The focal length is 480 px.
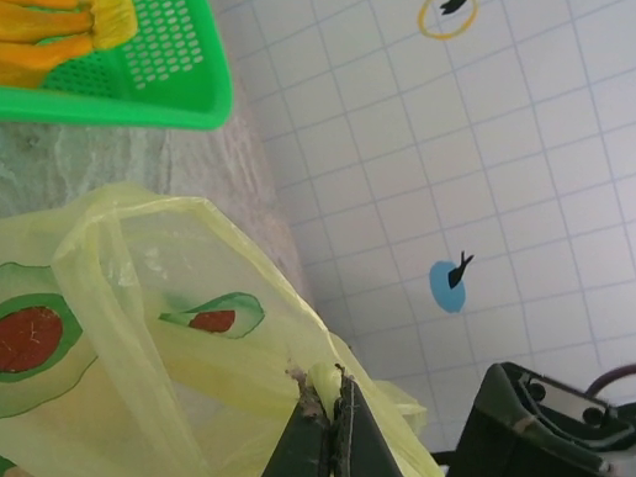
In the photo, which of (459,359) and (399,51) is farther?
(459,359)

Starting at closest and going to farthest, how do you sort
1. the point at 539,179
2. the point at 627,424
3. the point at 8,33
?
the point at 627,424 < the point at 8,33 < the point at 539,179

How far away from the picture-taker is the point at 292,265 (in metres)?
0.688

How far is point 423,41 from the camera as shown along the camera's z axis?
68.3 centimetres

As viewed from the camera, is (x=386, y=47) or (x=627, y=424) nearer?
(x=627, y=424)

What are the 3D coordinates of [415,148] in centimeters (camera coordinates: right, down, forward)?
(14.5, -13.3, 71.4)

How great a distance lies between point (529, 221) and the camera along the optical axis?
0.685 meters

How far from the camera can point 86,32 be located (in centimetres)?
32.1

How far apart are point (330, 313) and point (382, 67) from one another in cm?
39.6

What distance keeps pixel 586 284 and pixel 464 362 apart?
0.215m

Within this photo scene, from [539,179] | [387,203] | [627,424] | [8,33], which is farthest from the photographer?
[387,203]

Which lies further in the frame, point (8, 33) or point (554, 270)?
point (554, 270)

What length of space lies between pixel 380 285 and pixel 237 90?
0.365 m

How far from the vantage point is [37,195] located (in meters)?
0.340

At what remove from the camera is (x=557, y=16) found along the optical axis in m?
0.626

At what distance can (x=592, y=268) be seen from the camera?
0.671m

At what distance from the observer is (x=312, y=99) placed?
2.458 ft

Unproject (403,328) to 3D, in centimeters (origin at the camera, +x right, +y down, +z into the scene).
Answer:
(13.8, 14.5, 77.4)

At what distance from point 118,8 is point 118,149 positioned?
0.444ft

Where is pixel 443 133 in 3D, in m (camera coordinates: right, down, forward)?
(0.181, -0.151, 0.698)

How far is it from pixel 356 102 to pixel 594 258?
1.334 feet

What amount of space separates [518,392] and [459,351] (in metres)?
0.608

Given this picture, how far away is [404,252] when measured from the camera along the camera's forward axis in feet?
2.459
